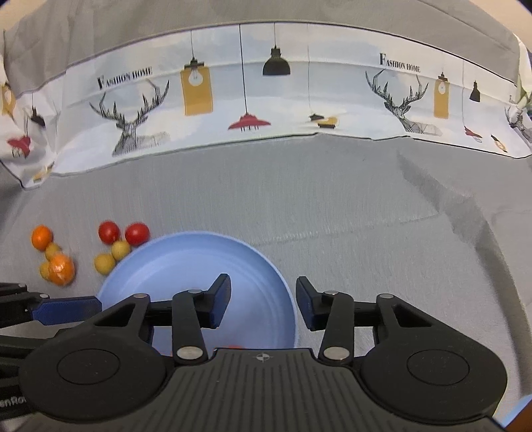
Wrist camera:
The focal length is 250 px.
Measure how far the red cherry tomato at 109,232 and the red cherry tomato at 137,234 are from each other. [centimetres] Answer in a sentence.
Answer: Taking depth into account, the red cherry tomato at 109,232 and the red cherry tomato at 137,234 are 4.9 cm apart.
